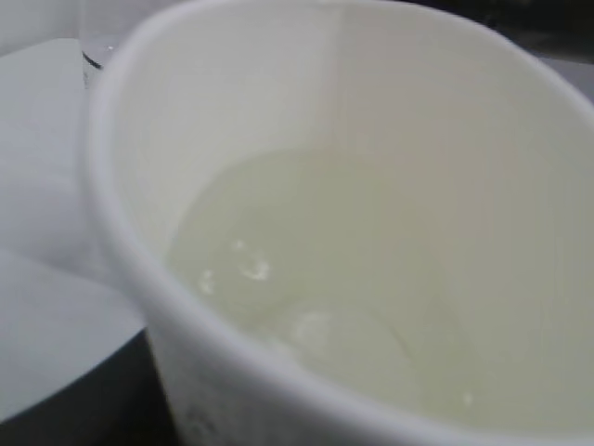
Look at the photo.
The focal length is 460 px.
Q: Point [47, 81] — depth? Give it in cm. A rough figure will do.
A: 37
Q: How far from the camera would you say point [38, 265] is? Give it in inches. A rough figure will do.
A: 9
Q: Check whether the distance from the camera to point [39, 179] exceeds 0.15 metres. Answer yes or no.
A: yes
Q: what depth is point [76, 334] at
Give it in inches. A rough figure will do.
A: 8
